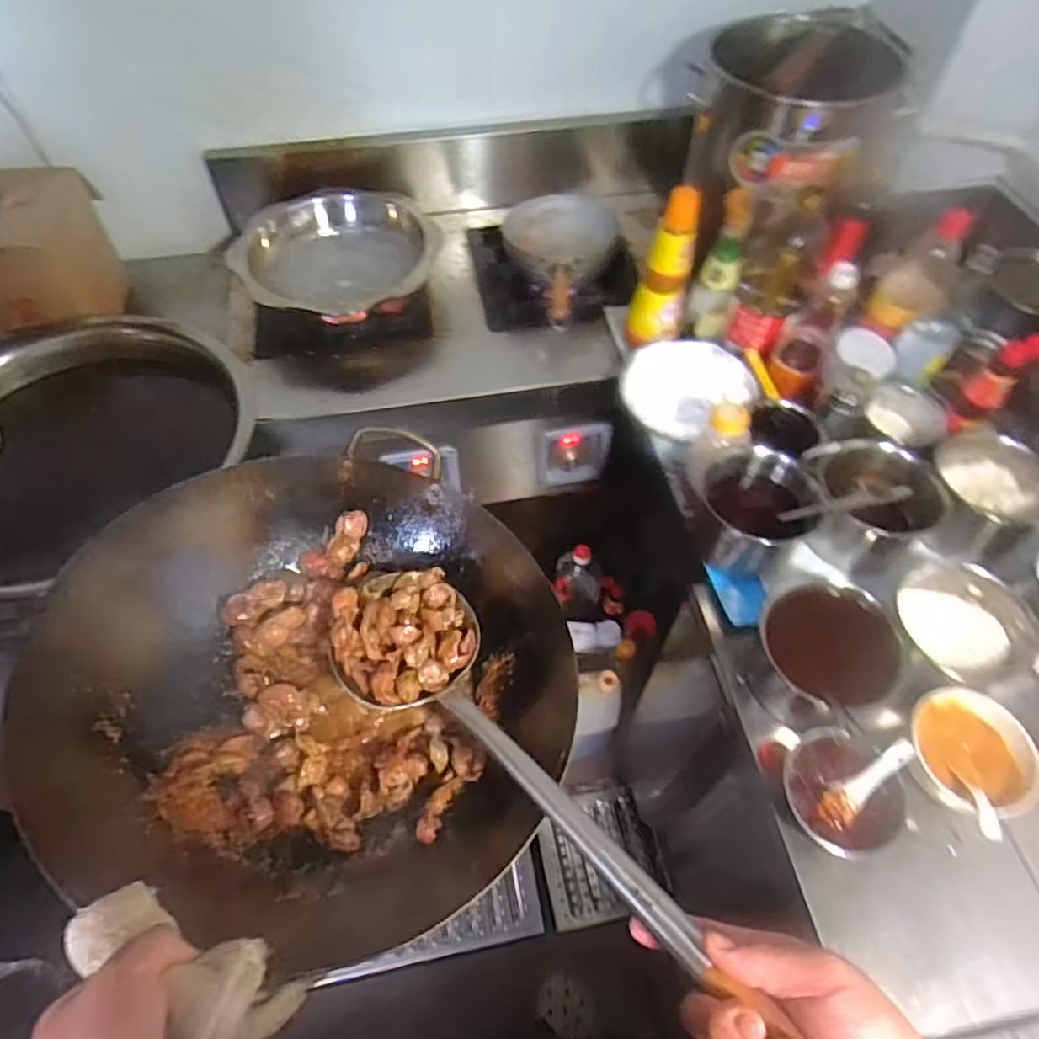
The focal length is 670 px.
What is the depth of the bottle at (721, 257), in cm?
102.8
